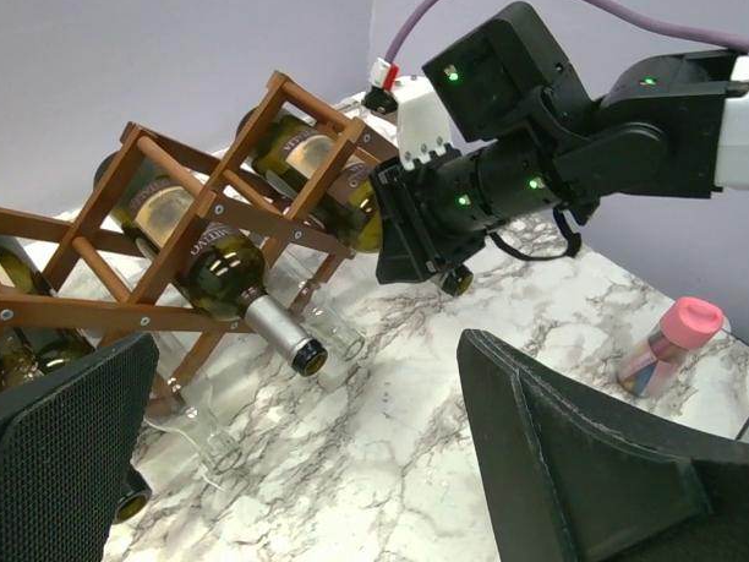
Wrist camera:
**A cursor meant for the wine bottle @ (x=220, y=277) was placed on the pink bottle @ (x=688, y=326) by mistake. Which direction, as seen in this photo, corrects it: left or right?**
left

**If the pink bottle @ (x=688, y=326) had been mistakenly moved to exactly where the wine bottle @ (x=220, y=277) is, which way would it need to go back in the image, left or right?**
right

